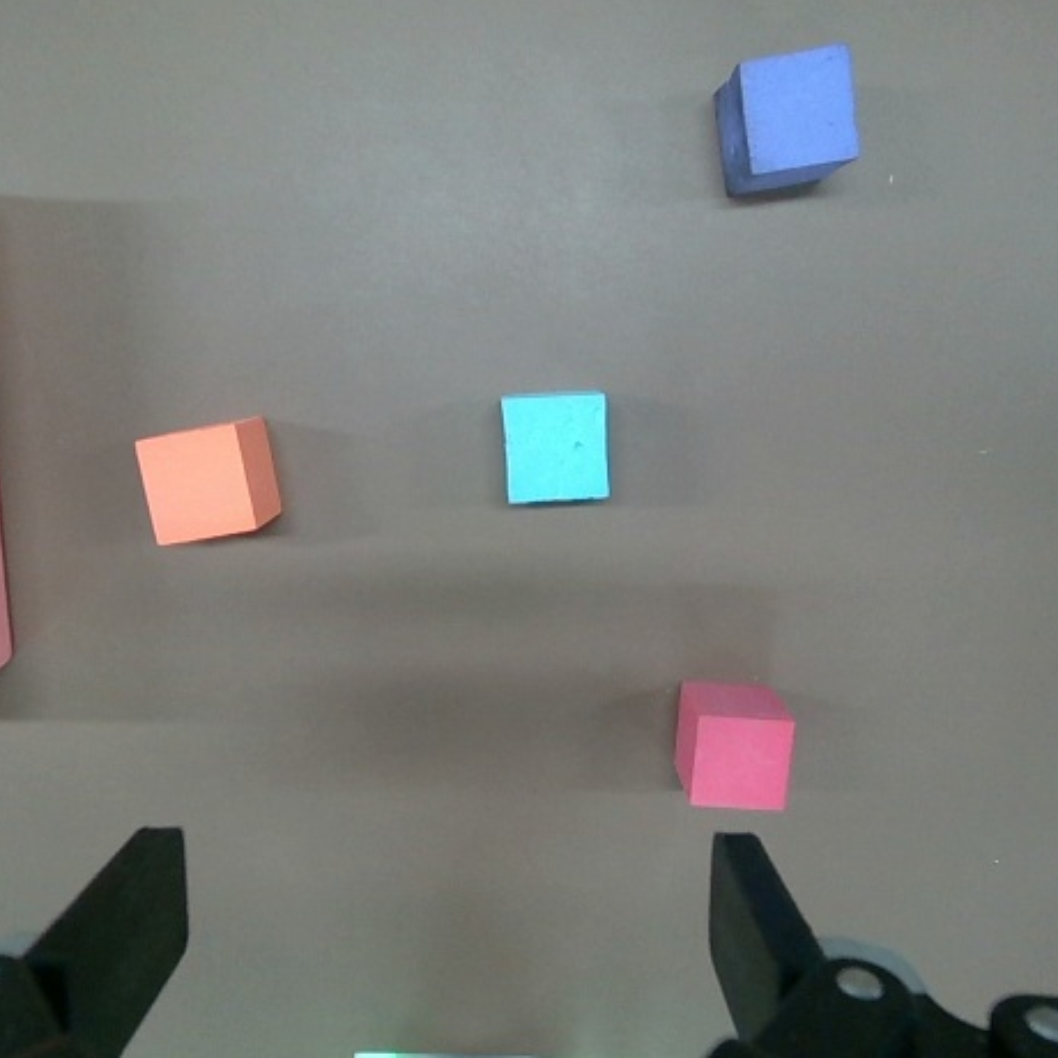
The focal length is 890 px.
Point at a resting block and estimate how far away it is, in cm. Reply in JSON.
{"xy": [785, 104], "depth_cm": 47.0}
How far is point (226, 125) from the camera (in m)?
0.531
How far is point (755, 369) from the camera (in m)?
0.553
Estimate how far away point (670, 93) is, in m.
0.525
